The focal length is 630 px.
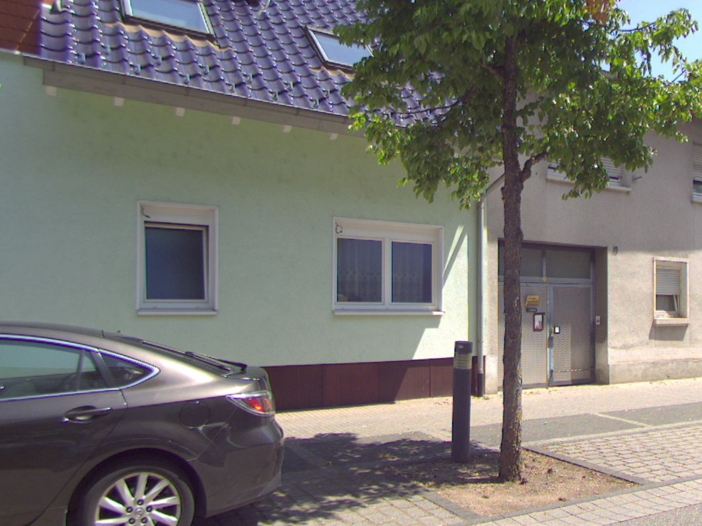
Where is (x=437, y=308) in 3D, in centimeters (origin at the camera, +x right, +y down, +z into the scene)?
(149, 75, 1068)

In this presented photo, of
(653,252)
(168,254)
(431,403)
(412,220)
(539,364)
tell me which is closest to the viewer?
(168,254)

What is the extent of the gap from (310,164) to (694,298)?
965 cm

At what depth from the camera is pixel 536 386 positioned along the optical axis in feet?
38.2

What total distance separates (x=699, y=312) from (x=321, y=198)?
9585 millimetres

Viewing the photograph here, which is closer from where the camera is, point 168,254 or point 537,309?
point 168,254

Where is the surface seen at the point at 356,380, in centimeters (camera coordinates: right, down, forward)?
(10, 178, 998)

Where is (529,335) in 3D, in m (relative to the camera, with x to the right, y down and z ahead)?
(3.48, 1.36, 11.96)

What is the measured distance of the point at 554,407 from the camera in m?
9.36

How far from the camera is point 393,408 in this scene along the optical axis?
369 inches

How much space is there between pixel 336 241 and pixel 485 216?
9.44 feet

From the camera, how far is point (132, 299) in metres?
8.78

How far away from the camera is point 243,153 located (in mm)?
9416

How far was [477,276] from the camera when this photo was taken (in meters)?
10.9

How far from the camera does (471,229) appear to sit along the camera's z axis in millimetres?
10989

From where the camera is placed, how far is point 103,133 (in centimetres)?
870

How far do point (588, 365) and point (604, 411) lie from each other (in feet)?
12.7

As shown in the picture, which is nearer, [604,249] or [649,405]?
[649,405]

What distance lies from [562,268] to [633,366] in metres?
2.63

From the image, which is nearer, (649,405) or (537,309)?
(649,405)

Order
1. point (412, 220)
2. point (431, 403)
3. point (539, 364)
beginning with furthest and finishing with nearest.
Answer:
point (539, 364), point (412, 220), point (431, 403)

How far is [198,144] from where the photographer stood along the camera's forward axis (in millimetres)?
9197

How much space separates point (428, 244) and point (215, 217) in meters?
3.55
